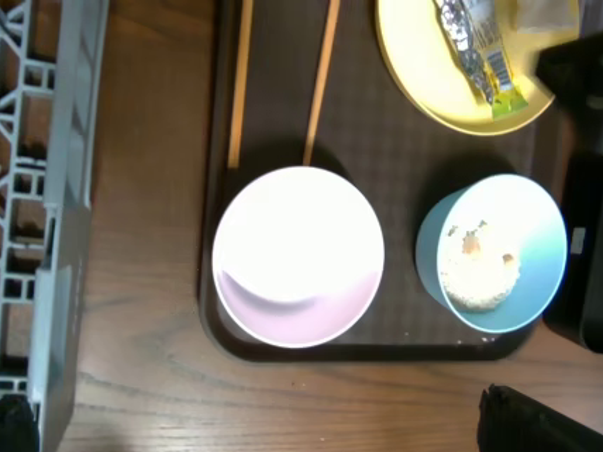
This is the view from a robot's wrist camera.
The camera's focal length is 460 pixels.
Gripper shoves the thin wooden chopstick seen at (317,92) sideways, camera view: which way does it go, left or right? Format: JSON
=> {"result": "right"}
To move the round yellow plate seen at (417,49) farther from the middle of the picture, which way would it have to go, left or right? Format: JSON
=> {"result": "right"}
